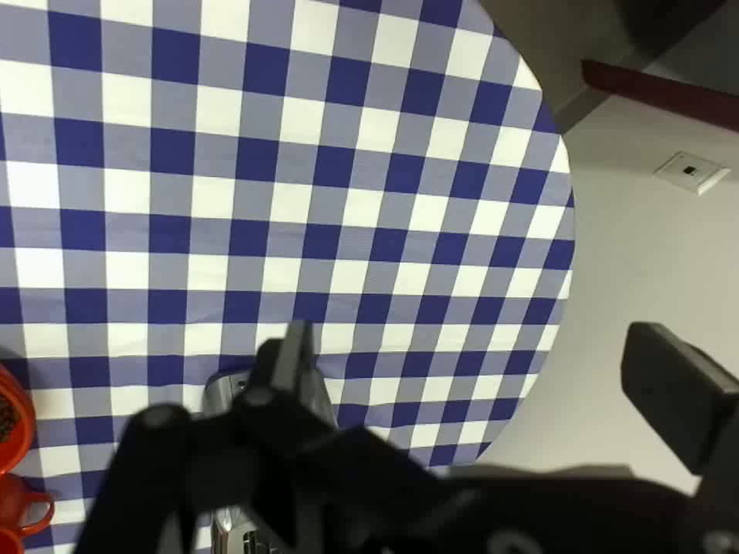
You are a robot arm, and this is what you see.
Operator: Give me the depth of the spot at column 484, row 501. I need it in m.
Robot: 0.08 metres
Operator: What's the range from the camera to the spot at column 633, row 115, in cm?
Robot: 132 centimetres
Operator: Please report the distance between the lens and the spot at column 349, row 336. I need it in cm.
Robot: 70 centimetres
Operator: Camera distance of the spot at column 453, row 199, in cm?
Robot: 65 centimetres
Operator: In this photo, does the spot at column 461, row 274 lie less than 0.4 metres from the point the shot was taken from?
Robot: nope
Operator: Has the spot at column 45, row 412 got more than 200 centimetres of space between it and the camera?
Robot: nope
